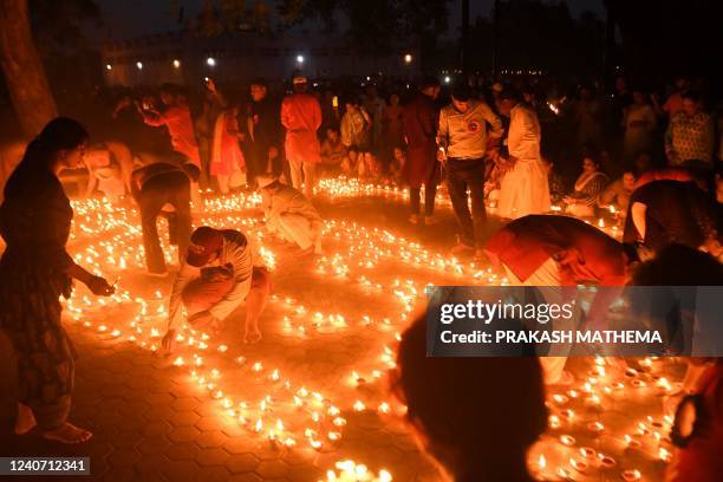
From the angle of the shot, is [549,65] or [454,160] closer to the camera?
[454,160]

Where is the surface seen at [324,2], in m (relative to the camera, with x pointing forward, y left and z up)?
(23.22, 1.40, 8.93)

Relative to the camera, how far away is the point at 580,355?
192 inches

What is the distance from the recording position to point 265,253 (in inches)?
303

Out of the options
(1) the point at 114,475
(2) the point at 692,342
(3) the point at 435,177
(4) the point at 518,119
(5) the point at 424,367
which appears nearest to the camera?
(5) the point at 424,367

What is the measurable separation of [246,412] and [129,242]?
483 centimetres

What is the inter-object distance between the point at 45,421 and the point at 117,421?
0.52 m

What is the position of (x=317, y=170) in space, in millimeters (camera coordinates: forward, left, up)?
(11984, 858, 1361)

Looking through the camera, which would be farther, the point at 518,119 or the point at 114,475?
the point at 518,119

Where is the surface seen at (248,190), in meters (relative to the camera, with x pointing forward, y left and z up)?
(11.38, 2.07, 0.92)

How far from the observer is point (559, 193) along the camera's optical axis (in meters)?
9.80

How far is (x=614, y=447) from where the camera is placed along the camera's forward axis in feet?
12.6

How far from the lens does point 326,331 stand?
5.52 m

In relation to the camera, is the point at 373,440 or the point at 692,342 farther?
the point at 373,440

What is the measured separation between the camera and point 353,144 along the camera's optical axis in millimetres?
12789

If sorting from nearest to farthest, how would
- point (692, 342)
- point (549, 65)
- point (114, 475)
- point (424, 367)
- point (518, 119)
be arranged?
1. point (424, 367)
2. point (692, 342)
3. point (114, 475)
4. point (518, 119)
5. point (549, 65)

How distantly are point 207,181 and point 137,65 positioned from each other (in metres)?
45.1

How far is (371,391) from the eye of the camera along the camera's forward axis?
4.49 meters

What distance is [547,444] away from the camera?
12.6 feet

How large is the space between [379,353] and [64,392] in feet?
7.74

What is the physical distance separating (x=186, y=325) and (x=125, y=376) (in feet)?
2.62

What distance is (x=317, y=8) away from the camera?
2362 cm

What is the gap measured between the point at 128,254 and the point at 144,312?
2037 millimetres
